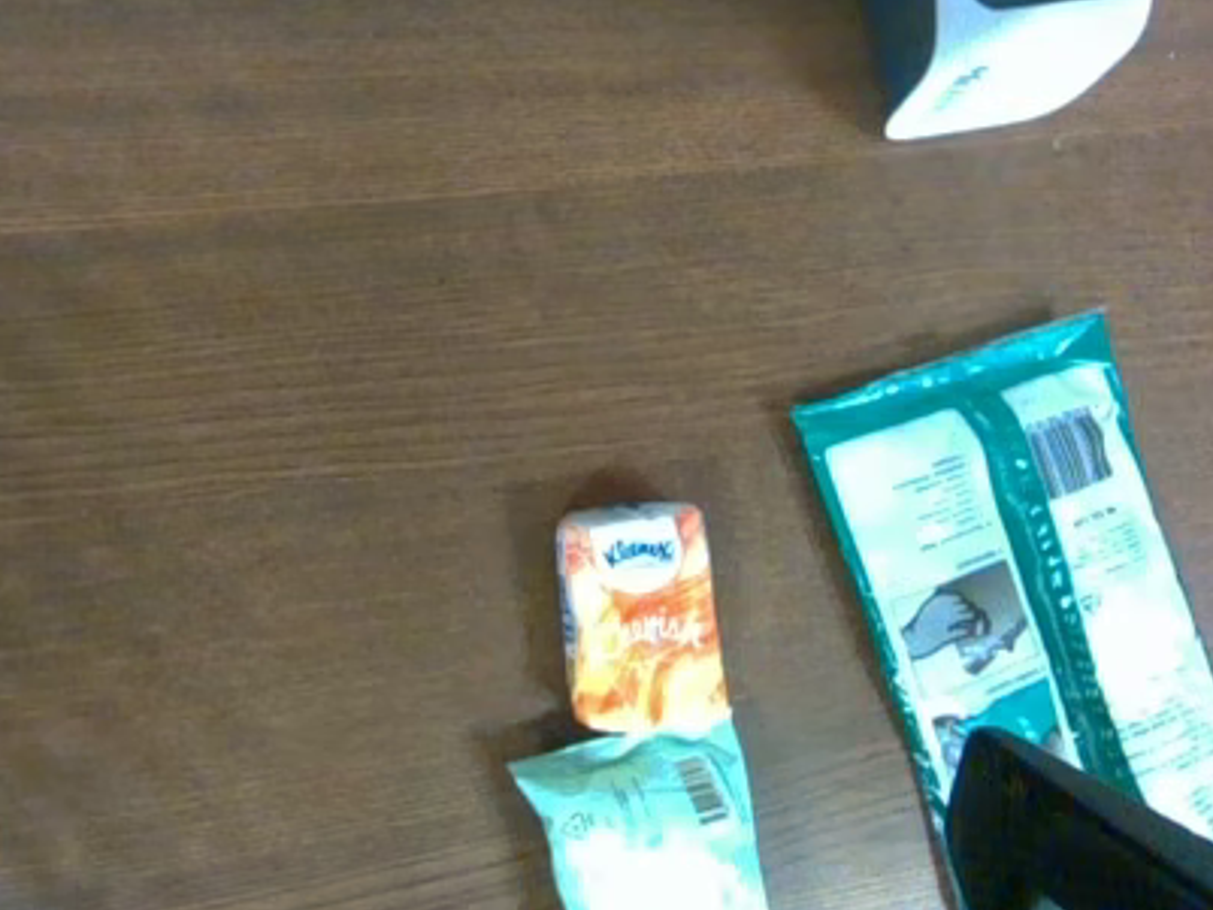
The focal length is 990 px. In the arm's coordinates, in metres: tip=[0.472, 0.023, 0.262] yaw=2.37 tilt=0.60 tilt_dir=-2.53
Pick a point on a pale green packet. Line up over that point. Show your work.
Pale green packet: at (639, 799)
Going straight down, the gripper lands at: (377, 632)
Error right in the picture: about 0.089 m
Error up in the picture: about -0.056 m
Picture right, in the arm's axes = (cos(yaw), sin(yaw)) = (cos(2.37), sin(2.37)) = (-0.717, 0.697)
Picture up, in the arm's axes = (-sin(yaw), cos(yaw)) = (-0.697, -0.717)
Move = error right * picture right + error up * picture up = 0.089 * (-0.717, 0.697) + (-0.056) * (-0.697, -0.717) = (-0.025, 0.102) m
Target = tip + move = (0.472, 0.023) + (-0.025, 0.102) = (0.447, 0.125) m
Length of the move = sqrt((-0.025)^2 + 0.102^2) = 0.105 m
Lined up before the move (within 0.02 m)? 0.105 >= 0.02, so no
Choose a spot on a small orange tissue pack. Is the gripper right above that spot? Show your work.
Small orange tissue pack: at (633, 551)
Going straight down, the gripper lands at: (377, 632)
Error right in the picture: about 0.089 m
Error up in the picture: about 0.029 m
Picture right, in the arm's axes = (cos(yaw), sin(yaw)) = (cos(2.37), sin(2.37)) = (-0.717, 0.697)
Picture up, in the arm's axes = (-sin(yaw), cos(yaw)) = (-0.697, -0.717)
Move = error right * picture right + error up * picture up = 0.089 * (-0.717, 0.697) + 0.029 * (-0.697, -0.717) = (-0.084, 0.041) m
Target = tip + move = (0.472, 0.023) + (-0.084, 0.041) = (0.388, 0.064) m
Length of the move = sqrt((-0.084)^2 + 0.041^2) = 0.093 m
Lined up (within 0.02 m)? 0.093 >= 0.02, so no
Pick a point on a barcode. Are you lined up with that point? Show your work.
Barcode: at (1069, 442)
Going straight down, the gripper lands at: (377, 632)
Error right in the picture: about 0.272 m
Error up in the picture: about 0.073 m
Picture right, in the arm's axes = (cos(yaw), sin(yaw)) = (cos(2.37), sin(2.37)) = (-0.717, 0.697)
Picture up, in the arm's axes = (-sin(yaw), cos(yaw)) = (-0.697, -0.717)
Move = error right * picture right + error up * picture up = 0.272 * (-0.717, 0.697) + 0.073 * (-0.697, -0.717) = (-0.246, 0.137) m
Target = tip + move = (0.472, 0.023) + (-0.246, 0.137) = (0.226, 0.160) m
Length of the move = sqrt((-0.246)^2 + 0.137^2) = 0.282 m
Lined up (within 0.02 m)? 0.282 >= 0.02, so no
